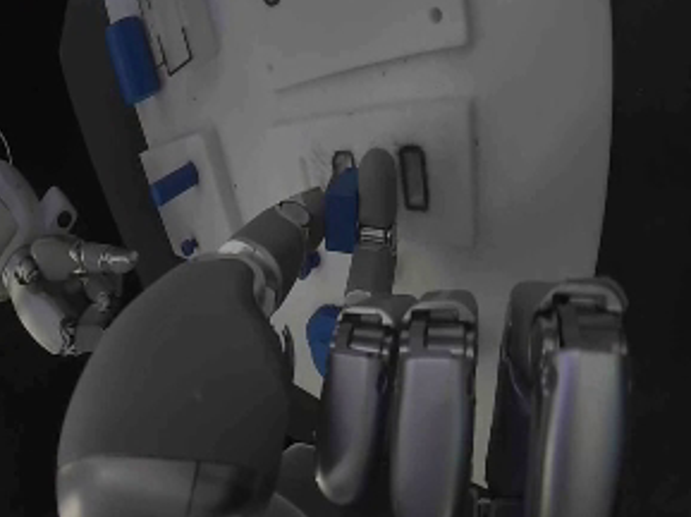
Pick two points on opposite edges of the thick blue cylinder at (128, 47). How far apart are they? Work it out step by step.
Physical size ≈ 5.5 cm
Opposite edges: (120, 19), (145, 99)
Apparent size = √((145 − 120)² + (99 − 19)²) = 84 px
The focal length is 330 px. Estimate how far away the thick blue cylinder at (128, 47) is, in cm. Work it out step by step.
Distance from the camera = focal length × physical size / apparent size = 330 × 5.5 / 84 = 21.6 cm
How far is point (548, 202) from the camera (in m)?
0.095
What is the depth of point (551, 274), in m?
0.103
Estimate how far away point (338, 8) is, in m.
0.110
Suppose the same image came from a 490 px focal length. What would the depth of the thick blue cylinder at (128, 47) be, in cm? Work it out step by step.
Distance from the camera = focal length × physical size / apparent size = 490 × 5.5 / 84 = 32.1 cm
